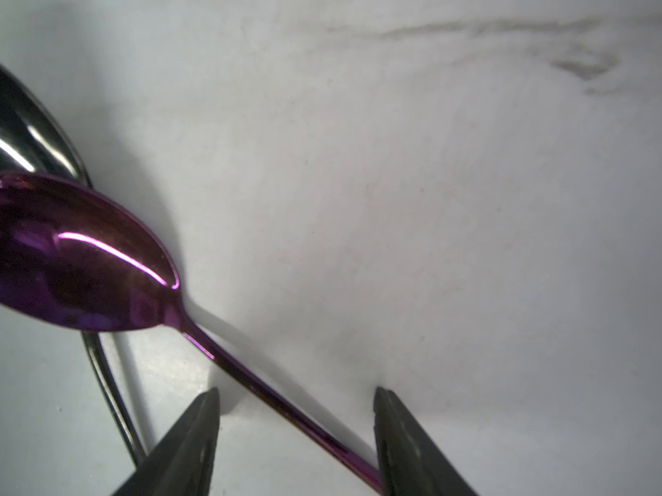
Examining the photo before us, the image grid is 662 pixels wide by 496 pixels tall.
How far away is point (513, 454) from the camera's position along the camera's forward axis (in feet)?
0.355

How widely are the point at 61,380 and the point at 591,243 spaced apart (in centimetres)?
17.6

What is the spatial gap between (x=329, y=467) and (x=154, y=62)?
13.4 cm

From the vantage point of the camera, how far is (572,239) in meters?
0.092

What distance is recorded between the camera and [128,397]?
8.8 cm

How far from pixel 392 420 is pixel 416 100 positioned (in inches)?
3.33

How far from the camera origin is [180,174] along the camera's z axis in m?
0.075

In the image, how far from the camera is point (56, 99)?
6.6 centimetres

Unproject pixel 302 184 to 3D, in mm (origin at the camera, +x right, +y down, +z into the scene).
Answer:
(-9, -17, 80)

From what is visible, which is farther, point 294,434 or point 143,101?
point 294,434

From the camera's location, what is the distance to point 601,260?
95 millimetres

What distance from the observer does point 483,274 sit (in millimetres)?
92

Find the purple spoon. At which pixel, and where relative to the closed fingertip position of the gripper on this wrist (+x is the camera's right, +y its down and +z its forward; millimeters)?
(59, 253), offset (-58, -49, -32)

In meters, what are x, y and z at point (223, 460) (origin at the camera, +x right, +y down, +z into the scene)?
(-0.040, 0.073, 0.098)

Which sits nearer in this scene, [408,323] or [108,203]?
[108,203]

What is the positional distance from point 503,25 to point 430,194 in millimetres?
42

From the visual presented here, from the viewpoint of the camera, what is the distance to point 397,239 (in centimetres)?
8.7
